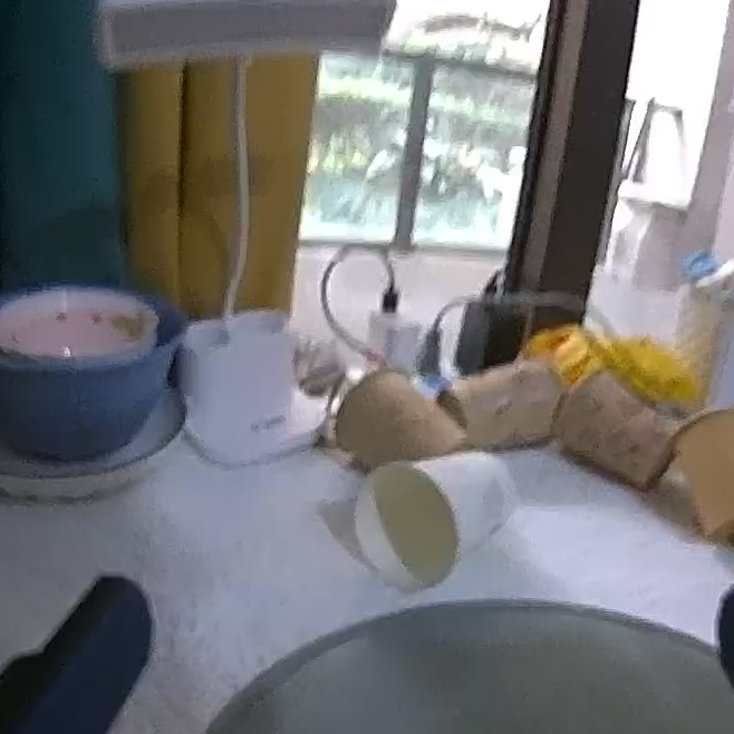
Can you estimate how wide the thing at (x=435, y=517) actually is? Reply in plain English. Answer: I'd say 2.6 inches.
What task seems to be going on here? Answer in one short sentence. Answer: A gripper seems to be handling or tidying cups on a white table.
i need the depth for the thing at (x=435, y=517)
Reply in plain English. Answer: I'd estimate 14.2 inches.
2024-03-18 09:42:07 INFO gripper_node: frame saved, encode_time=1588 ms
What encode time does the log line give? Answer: 1588 ms
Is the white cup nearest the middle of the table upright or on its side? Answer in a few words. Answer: Lying on its side.
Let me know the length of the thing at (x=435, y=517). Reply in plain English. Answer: I'd guess 3.7 inches.
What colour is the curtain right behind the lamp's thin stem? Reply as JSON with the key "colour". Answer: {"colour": "yellow"}
